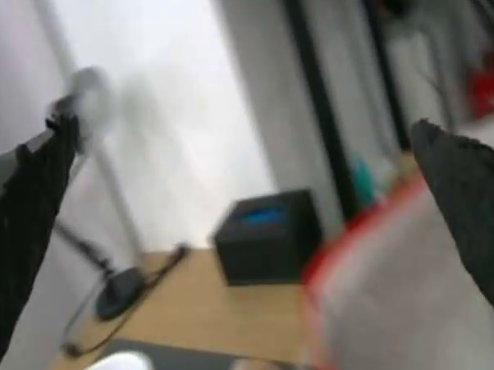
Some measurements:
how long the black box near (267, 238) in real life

8.7 in

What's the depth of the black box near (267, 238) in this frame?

30.2 in

